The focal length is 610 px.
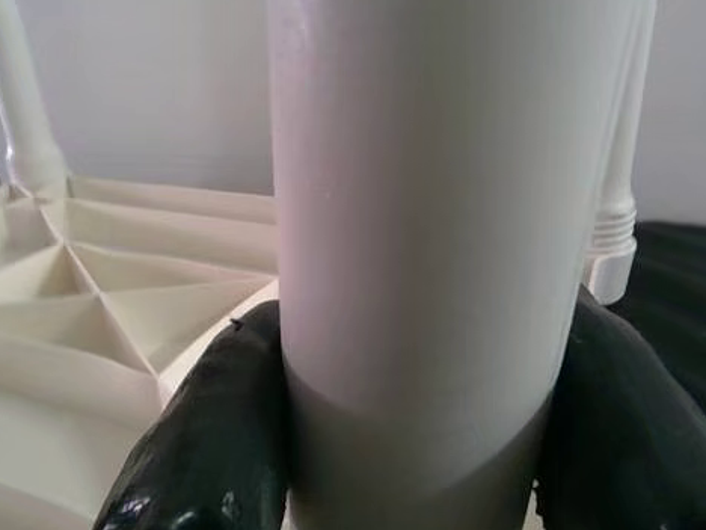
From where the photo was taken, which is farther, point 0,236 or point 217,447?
point 0,236

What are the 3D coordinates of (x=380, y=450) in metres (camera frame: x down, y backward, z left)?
(0.020, -0.067, -0.003)

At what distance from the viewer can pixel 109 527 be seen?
6.0 centimetres

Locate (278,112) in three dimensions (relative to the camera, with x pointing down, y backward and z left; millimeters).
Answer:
(-16, -63, 8)

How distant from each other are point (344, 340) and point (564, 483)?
0.028 metres

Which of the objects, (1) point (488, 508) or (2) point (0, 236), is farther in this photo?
(2) point (0, 236)

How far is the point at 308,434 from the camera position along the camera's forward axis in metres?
0.072

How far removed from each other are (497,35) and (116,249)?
1.293ft

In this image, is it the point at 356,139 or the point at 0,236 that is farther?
the point at 0,236

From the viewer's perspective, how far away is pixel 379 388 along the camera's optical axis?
0.209 feet

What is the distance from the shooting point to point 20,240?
1.333 ft

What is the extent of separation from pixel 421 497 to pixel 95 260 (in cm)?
34.1

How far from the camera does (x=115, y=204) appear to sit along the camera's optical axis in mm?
471

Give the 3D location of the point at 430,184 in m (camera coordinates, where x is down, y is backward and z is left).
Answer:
(-0.007, -0.055, -0.007)

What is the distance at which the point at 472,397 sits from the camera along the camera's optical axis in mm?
63

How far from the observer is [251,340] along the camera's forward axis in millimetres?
73

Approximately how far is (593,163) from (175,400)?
51 millimetres

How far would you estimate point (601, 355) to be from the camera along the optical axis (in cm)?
6.6

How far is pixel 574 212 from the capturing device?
0.060 metres

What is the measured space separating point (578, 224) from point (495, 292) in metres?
0.012
